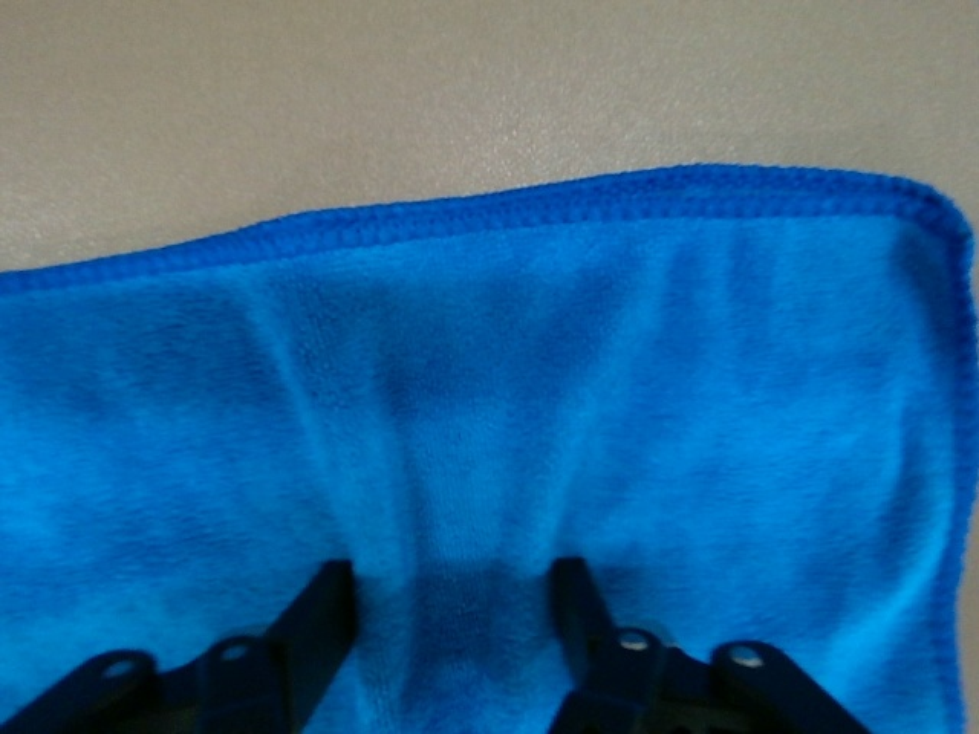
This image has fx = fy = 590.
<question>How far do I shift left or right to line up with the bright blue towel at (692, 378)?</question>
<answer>2.3 inches right.</answer>
